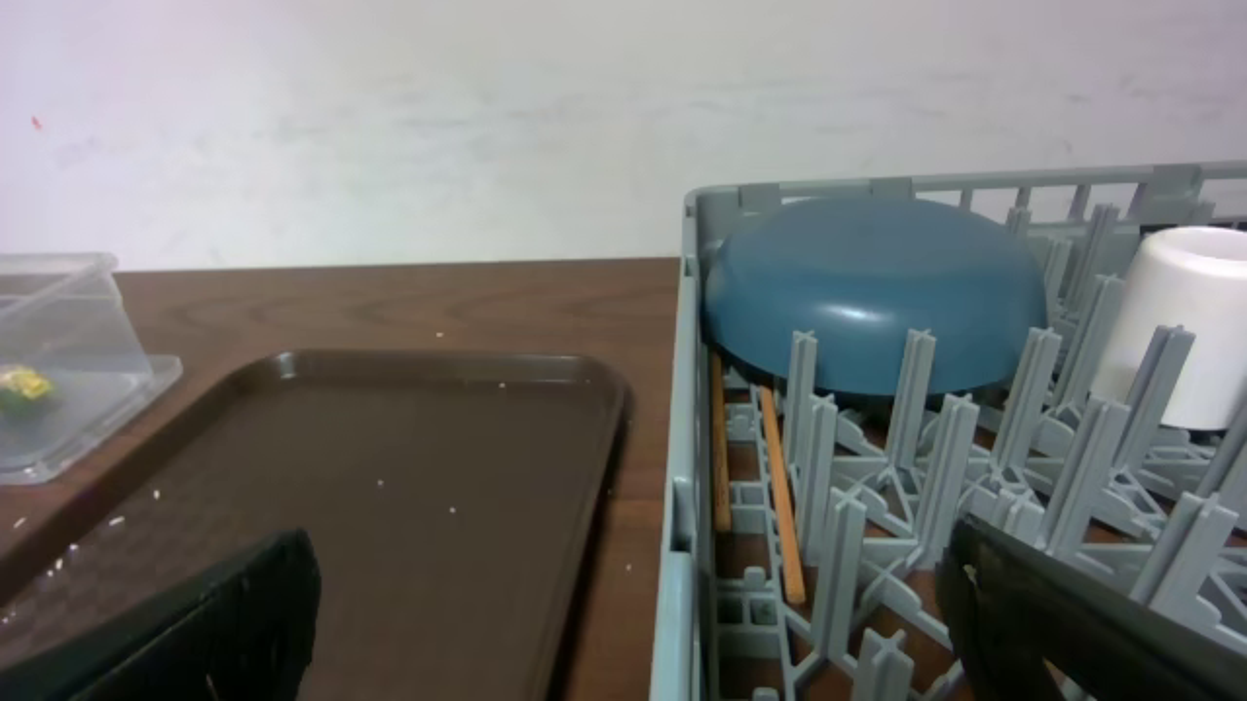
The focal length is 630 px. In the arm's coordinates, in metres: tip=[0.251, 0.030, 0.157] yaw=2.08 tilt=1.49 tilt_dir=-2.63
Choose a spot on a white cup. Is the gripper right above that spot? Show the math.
White cup: at (1189, 269)
Where the gripper would land: below the image
Error right in the image ≈ 0.261 m
Error up in the image ≈ 0.209 m
Image right, in the arm's axes = (cos(yaw), sin(yaw)) = (cos(2.08), sin(2.08)) = (-0.487, 0.873)
Image up, in the arm's axes = (-sin(yaw), cos(yaw)) = (-0.873, -0.487)
Move = error right · image right + error up · image up = 0.261 · (-0.487, 0.873) + 0.209 · (-0.873, -0.487) = (-0.310, 0.126) m
Target = tip + move = (0.251, 0.030) + (-0.310, 0.126) = (-0.059, 0.156) m
Distance to move = √((-0.310)² + 0.126²) = 0.335 m
Lined up (within 0.02 m)? 0.335 ≥ 0.02, so no
